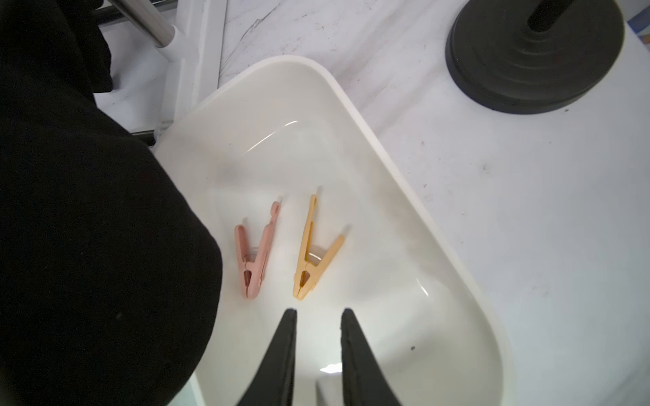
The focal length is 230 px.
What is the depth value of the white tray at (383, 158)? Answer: Roughly 5.1 inches
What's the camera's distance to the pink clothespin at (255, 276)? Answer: Roughly 7.5 inches
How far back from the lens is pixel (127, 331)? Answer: Roughly 3.5 inches
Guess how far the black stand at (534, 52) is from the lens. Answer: Roughly 6.8 inches
